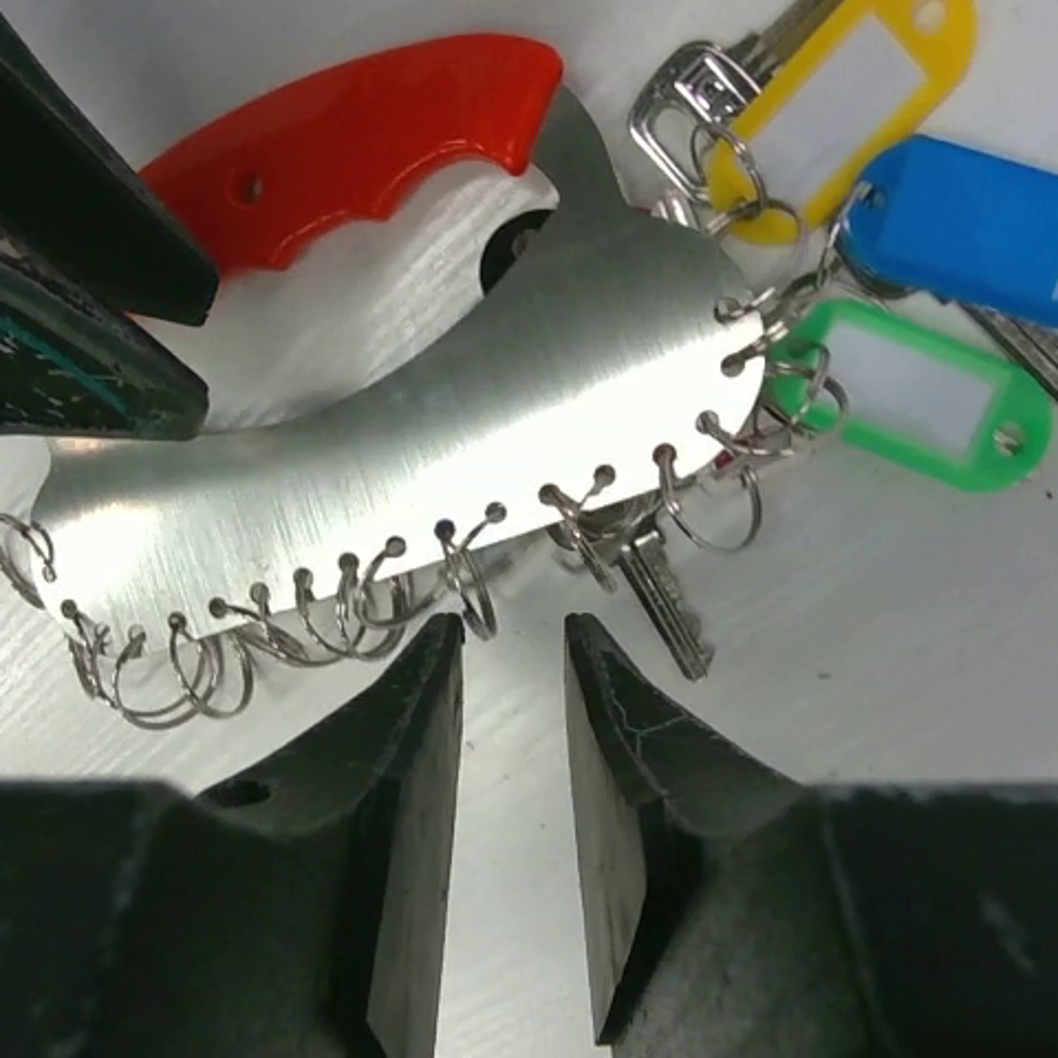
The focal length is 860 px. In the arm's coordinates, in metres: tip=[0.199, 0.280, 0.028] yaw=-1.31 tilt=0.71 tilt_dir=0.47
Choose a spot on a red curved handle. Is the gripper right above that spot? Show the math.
Red curved handle: pixel (327, 153)
Where the gripper would land: (532, 597)
Error right in the picture ~ -0.035 m
Error up in the picture ~ 0.082 m
Picture right, in the arm's axes = (cos(yaw), sin(yaw)) = (cos(-1.31), sin(-1.31)) = (0.258, -0.966)
Picture up, in the arm's axes = (-sin(yaw), cos(yaw)) = (0.966, 0.258)
Move = error right * picture right + error up * picture up = -0.035 * (0.258, -0.966) + 0.082 * (0.966, 0.258) = (0.070, 0.055) m
Target = tip + move = (0.199, 0.280) + (0.070, 0.055) = (0.269, 0.335) m
Distance to move = sqrt(0.070**2 + 0.055**2) = 0.089 m
Lined up (within 0.02 m)? 0.089 >= 0.02, so no
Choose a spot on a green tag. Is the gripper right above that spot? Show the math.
Green tag: pixel (944, 406)
Where the gripper would land: (532, 597)
Error right in the picture ~ 0.071 m
Error up in the picture ~ 0.039 m
Picture right, in the arm's axes = (cos(yaw), sin(yaw)) = (cos(-1.31), sin(-1.31)) = (0.258, -0.966)
Picture up, in the arm's axes = (-sin(yaw), cos(yaw)) = (0.966, 0.258)
Move = error right * picture right + error up * picture up = 0.071 * (0.258, -0.966) + 0.039 * (0.966, 0.258) = (0.056, -0.059) m
Target = tip + move = (0.199, 0.280) + (0.056, -0.059) = (0.255, 0.221) m
Distance to move = sqrt(0.056**2 + (-0.059)**2) = 0.081 m
Lined up (within 0.02 m)? 0.081 >= 0.02, so no
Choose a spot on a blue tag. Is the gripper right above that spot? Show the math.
Blue tag: pixel (957, 221)
Where the gripper would land: (532, 597)
Error right in the picture ~ 0.070 m
Error up in the picture ~ 0.068 m
Picture right, in the arm's axes = (cos(yaw), sin(yaw)) = (cos(-1.31), sin(-1.31)) = (0.258, -0.966)
Picture up, in the arm's axes = (-sin(yaw), cos(yaw)) = (0.966, 0.258)
Move = error right * picture right + error up * picture up = 0.070 * (0.258, -0.966) + 0.068 * (0.966, 0.258) = (0.084, -0.050) m
Target = tip + move = (0.199, 0.280) + (0.084, -0.050) = (0.283, 0.230) m
Distance to move = sqrt(0.084**2 + (-0.050)**2) = 0.098 m
Lined up (within 0.02 m)? 0.098 >= 0.02, so no
